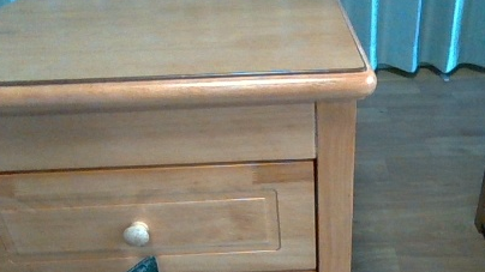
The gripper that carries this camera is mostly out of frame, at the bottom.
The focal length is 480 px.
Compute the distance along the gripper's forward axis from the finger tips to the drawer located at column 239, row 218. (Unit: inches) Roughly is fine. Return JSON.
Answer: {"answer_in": 13}
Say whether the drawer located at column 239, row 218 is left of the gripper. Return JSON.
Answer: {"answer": true}
